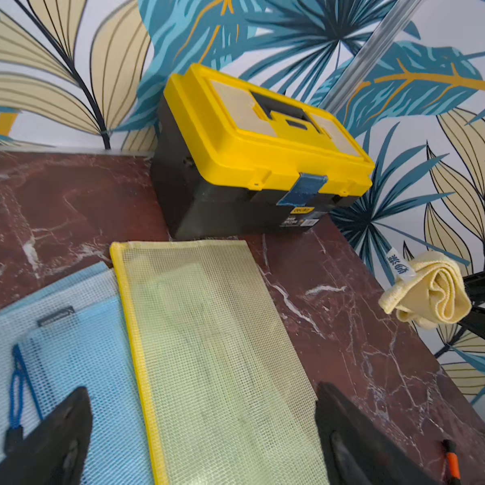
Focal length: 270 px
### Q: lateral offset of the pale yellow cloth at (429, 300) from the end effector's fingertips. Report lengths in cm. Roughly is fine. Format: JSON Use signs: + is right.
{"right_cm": 21}

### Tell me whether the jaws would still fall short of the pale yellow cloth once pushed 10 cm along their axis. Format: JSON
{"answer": true}

